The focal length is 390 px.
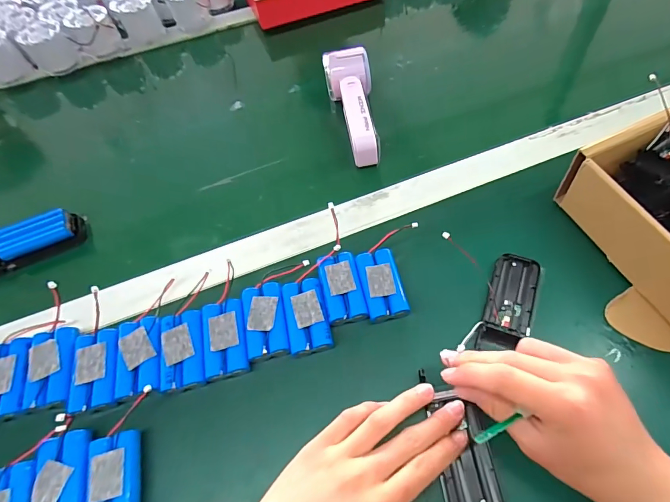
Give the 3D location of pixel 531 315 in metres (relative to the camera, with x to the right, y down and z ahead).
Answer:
(0.173, 0.057, 0.324)

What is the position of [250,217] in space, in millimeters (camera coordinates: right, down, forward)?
(-90, -37, 436)

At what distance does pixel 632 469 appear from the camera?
21.0 centimetres

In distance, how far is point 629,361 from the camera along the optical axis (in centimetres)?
30.2

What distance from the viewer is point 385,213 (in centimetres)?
40.6

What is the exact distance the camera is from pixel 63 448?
32.1cm

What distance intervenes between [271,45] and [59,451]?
603 mm

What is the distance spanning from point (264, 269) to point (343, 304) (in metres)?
0.090

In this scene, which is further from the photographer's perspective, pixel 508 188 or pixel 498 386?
pixel 508 188

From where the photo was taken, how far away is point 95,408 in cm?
34.1

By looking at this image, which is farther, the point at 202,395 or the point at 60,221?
the point at 60,221

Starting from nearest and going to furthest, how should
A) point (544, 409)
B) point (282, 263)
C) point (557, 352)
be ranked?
point (544, 409) → point (557, 352) → point (282, 263)

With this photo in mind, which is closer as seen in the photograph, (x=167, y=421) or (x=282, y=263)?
(x=167, y=421)

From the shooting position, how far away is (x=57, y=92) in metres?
0.642

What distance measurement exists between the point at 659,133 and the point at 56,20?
2.561 ft

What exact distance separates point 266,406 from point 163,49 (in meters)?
0.601

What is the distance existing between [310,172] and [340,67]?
141mm

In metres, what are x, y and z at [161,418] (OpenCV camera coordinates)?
(-0.140, 0.137, 0.333)

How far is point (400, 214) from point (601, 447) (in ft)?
0.862

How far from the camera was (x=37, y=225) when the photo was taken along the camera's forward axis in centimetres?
42.9

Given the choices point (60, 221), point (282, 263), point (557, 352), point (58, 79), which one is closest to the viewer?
point (557, 352)

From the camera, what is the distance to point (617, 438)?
213mm

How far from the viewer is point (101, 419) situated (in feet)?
1.125
